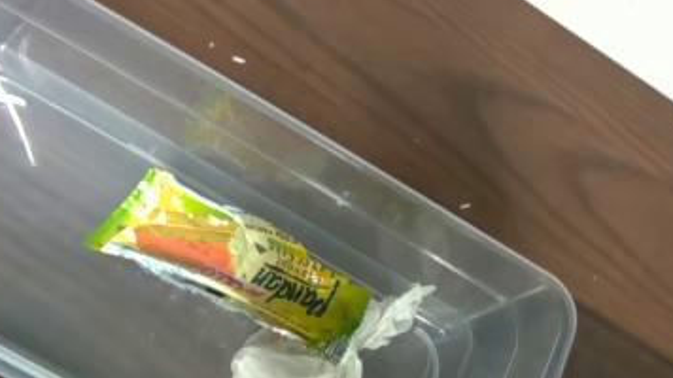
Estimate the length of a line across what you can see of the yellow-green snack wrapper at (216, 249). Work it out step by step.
Physical size ≈ 13.3 cm
Endpoints: (121, 205), (362, 318)
Apparent size = √((362 − 121)² + (318 − 205)²) = 266 px
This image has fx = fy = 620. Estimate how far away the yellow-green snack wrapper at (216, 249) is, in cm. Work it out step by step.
Distance = focal length × physical size ÷ apparent size = 620 × 13.3 ÷ 266 = 31.0 cm
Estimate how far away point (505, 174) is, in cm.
39.1
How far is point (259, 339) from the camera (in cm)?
28.7
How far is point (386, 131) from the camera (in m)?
0.38
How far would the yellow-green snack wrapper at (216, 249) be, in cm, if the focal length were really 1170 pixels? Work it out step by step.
Distance = focal length × physical size ÷ apparent size = 1170 × 13.3 ÷ 266 = 58.5 cm
